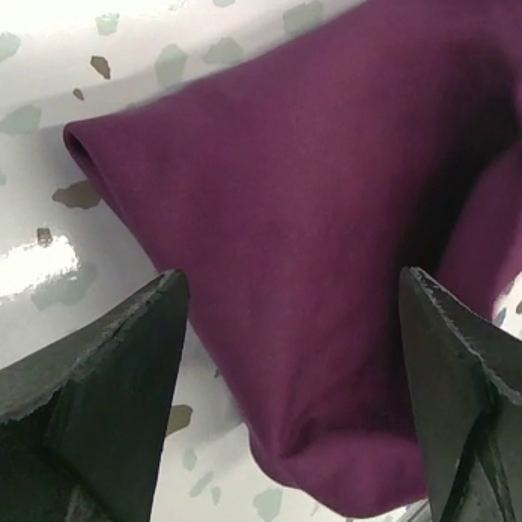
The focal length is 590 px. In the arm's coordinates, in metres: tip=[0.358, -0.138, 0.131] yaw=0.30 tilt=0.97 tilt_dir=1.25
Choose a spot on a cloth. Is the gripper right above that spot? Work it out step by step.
Cloth: at (393, 140)
Going straight down, the gripper lands at: (166, 232)
Offset right in the picture ≈ 0.100 m
Offset up in the picture ≈ 0.030 m
Picture right, in the arm's axes = (cos(yaw), sin(yaw)) = (cos(0.30), sin(0.30)) = (0.955, 0.296)
Picture up, in the arm's axes = (-sin(yaw), cos(yaw)) = (-0.296, 0.955)
Move = offset right · picture right + offset up · picture up = 0.100 · (0.955, 0.296) + 0.030 · (-0.296, 0.955) = (0.087, 0.058) m
Target = tip + move = (0.358, -0.138) + (0.087, 0.058) = (0.445, -0.080) m
Distance to move = √(0.087² + 0.058²) = 0.105 m
Lined up (within 0.02 m)? 0.105 ≥ 0.02, so no
